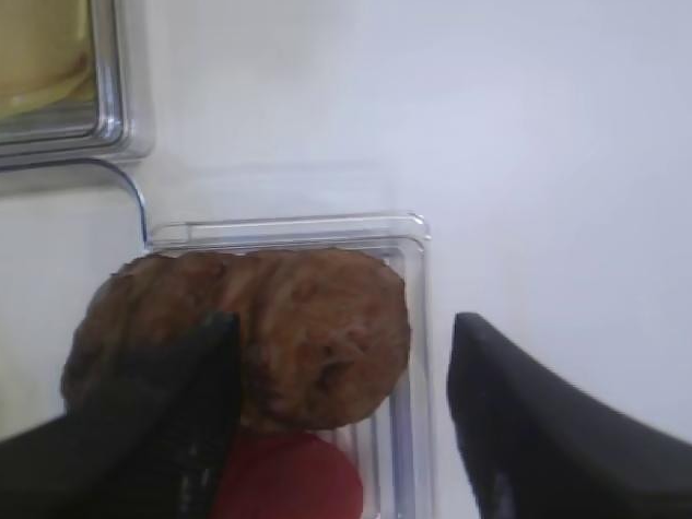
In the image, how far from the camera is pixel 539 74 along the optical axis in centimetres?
29.0

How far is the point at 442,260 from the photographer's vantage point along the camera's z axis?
0.970 ft

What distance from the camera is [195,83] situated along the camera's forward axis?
11.49 inches

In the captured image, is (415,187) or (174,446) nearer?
(174,446)

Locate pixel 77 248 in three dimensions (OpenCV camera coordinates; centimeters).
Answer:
(-14.7, -0.6, 29.5)

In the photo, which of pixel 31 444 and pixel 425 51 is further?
pixel 425 51

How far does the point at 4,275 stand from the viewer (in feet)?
0.97

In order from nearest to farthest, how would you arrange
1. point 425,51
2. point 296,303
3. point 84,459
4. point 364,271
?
point 84,459
point 296,303
point 364,271
point 425,51

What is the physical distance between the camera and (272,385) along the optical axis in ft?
0.78

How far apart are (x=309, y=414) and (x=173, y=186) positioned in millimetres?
144

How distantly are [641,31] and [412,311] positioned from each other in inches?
7.75

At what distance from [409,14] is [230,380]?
0.24 metres

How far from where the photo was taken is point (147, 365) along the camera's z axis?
9.2 centimetres

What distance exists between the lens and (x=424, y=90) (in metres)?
0.29

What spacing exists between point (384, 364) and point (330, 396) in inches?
1.33

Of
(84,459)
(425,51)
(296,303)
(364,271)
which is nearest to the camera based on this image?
(84,459)

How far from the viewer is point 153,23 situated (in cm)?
29.0

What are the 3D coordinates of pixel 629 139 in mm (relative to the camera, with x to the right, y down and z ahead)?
(154, -66, 291)

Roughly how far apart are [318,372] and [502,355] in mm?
166

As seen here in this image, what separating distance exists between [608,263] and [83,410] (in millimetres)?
283

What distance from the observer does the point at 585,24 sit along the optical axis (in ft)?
0.94

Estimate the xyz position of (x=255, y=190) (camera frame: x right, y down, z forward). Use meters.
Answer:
(-0.050, -0.038, 0.294)

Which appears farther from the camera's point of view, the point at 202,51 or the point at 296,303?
the point at 202,51
